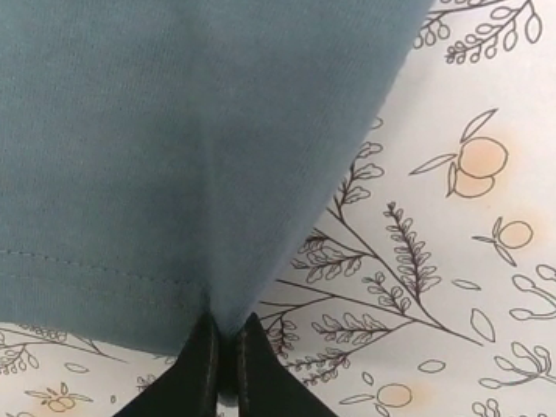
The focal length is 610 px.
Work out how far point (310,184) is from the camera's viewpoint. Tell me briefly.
Somewhere near 124 mm.
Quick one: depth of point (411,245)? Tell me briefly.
Roughly 136 mm.
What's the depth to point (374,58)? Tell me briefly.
Around 111 mm.
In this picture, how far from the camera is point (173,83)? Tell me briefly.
Roughly 119 mm.
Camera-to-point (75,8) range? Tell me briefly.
111 mm or so.
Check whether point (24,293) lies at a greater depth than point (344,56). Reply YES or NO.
YES
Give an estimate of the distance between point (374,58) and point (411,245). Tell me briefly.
44 mm
